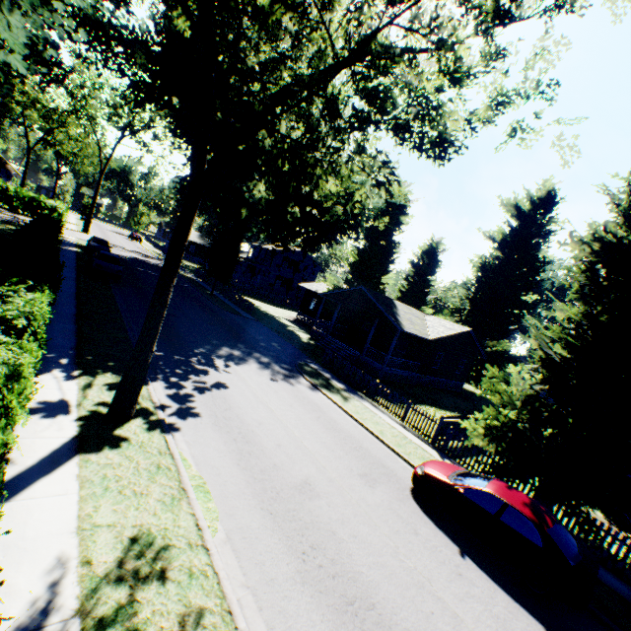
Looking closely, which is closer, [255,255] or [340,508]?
[340,508]

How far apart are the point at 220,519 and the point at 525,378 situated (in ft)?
36.3

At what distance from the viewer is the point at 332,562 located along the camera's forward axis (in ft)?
21.9

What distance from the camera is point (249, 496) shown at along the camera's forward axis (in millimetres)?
7625

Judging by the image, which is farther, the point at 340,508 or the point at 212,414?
the point at 212,414

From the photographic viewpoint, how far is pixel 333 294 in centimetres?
3192

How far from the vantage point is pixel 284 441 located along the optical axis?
35.1ft

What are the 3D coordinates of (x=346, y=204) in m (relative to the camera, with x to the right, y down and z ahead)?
(3.68, -13.14, 37.38)

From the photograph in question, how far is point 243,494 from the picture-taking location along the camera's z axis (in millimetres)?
7605

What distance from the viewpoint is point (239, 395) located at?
1280cm

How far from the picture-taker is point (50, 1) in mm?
21469

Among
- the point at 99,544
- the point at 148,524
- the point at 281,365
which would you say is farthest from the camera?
the point at 281,365

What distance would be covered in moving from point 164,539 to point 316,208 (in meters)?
37.1

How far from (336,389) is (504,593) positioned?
11324 millimetres

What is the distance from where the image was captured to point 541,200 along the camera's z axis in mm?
34844

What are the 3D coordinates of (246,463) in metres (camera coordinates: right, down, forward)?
(-1.91, 4.13, 8.78)

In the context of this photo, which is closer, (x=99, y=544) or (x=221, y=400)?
(x=99, y=544)

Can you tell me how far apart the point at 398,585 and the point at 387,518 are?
2.07 m

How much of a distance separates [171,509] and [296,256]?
52337 mm

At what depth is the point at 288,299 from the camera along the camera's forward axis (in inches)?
2108

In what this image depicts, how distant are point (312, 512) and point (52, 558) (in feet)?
16.9

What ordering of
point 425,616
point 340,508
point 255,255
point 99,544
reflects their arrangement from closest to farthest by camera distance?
point 99,544 → point 425,616 → point 340,508 → point 255,255

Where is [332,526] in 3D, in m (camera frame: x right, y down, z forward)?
(0.42, 5.13, 7.66)
